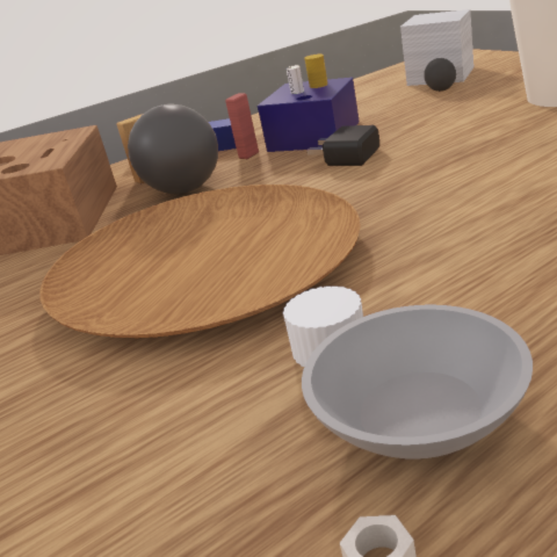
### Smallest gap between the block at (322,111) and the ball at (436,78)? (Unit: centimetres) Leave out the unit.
9.0

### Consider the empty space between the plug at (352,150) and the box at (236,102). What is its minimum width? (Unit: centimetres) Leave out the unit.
6.2

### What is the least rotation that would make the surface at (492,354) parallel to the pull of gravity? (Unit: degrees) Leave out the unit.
37

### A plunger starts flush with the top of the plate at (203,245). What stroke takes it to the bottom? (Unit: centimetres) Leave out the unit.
1.2

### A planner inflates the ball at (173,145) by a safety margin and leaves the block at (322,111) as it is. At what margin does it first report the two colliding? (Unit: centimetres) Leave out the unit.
5.6

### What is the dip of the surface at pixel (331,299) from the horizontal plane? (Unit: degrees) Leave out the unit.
0

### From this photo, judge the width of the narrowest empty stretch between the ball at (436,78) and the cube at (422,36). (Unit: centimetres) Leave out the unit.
1.3

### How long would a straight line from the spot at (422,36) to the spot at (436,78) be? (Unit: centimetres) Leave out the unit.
5.8

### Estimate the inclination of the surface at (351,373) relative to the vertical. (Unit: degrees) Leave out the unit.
41

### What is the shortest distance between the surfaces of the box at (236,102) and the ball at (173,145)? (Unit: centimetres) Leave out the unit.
3.5

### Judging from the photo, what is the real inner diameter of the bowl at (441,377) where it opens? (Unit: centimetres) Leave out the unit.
7.7

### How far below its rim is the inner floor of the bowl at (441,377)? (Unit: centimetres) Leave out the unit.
2.1

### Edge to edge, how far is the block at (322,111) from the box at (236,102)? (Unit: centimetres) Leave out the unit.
0.7

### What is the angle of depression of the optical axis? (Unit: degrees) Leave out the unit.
27

